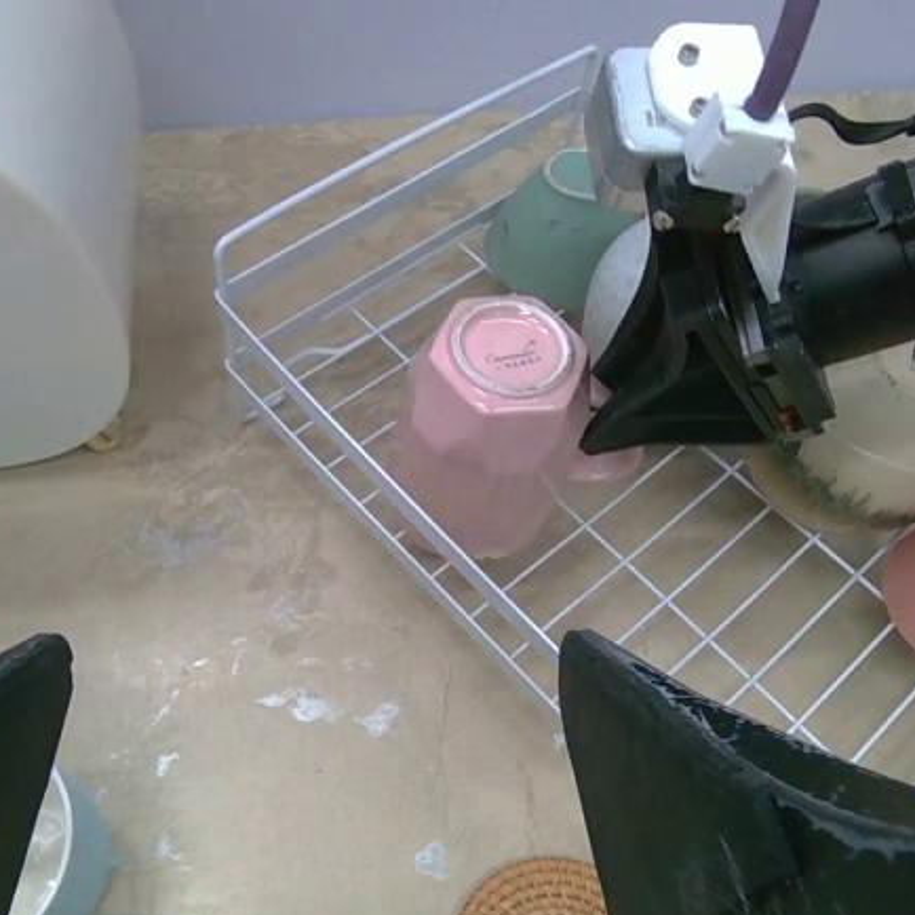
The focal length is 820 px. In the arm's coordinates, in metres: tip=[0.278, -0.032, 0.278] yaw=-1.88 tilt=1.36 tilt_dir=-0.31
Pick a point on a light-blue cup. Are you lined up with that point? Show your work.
Light-blue cup: pixel (64, 873)
Going straight down, the gripper lands at: (328, 857)
Offset right in the picture: about -0.093 m
Offset up in the picture: about -0.017 m
Picture right, in the arm's axes = (cos(yaw), sin(yaw)) = (cos(-1.88), sin(-1.88)) = (-0.304, -0.953)
Picture up, in the arm's axes = (-sin(yaw), cos(yaw)) = (0.953, -0.304)
Move = offset right * picture right + offset up * picture up = -0.093 * (-0.304, -0.953) + (-0.017) * (0.953, -0.304) = (0.012, 0.094) m
Target = tip + move = (0.278, -0.032) + (0.012, 0.094) = (0.290, 0.062) m
Length of the move = sqrt(0.012^2 + 0.094^2) = 0.095 m
Lined up (within 0.02 m)? 0.095 >= 0.02, so no
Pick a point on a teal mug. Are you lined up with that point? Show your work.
Teal mug: pixel (559, 222)
Going straight down, the gripper lands at: (328, 857)
Offset right in the picture: about 0.123 m
Offset up in the picture: about 0.306 m
Picture right, in the arm's axes = (cos(yaw), sin(yaw)) = (cos(-1.88), sin(-1.88)) = (-0.304, -0.953)
Picture up, in the arm's axes = (-sin(yaw), cos(yaw)) = (0.953, -0.304)
Move = offset right * picture right + offset up * picture up = 0.123 * (-0.304, -0.953) + 0.306 * (0.953, -0.304) = (0.254, -0.210) m
Target = tip + move = (0.278, -0.032) + (0.254, -0.210) = (0.532, -0.242) m
Length of the move = sqrt(0.254^2 + (-0.210)^2) = 0.330 m
Lined up (within 0.02 m)? 0.330 >= 0.02, so no
